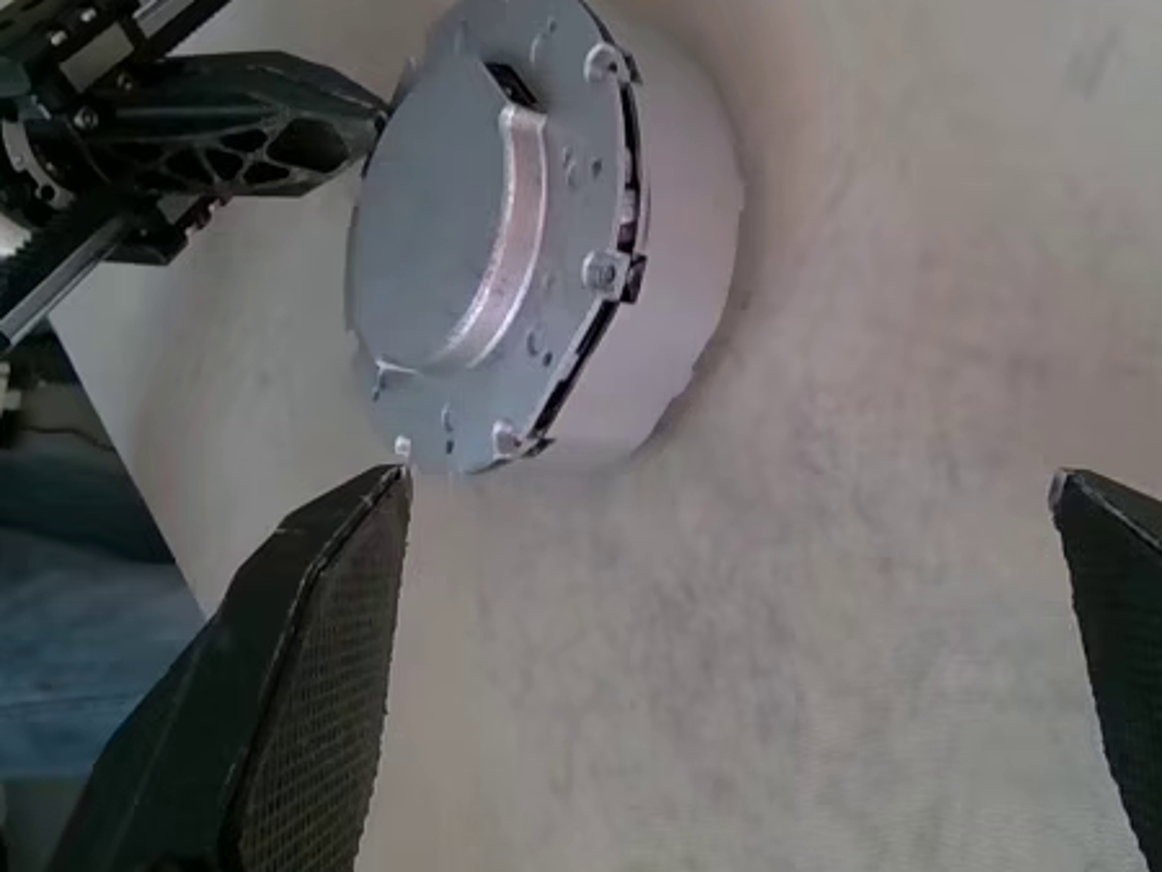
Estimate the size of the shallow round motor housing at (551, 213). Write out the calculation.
True size ≈ 7.9 cm
Edges: (485, 467), (603, 18)
Apparent size = sqrt((603 - 485)^2 + (467 - 18)^2) = 464 px
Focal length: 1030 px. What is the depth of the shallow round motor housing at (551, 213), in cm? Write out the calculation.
Depth = focal length * true size / apparent size = 1030 * 7.9 / 464 = 17.5 cm
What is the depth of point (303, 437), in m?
0.287
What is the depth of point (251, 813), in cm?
6.3
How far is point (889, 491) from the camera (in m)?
0.156
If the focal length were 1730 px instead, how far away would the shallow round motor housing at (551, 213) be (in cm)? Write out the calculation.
Depth = focal length * true size / apparent size = 1730 * 7.9 / 464 = 29.5 cm
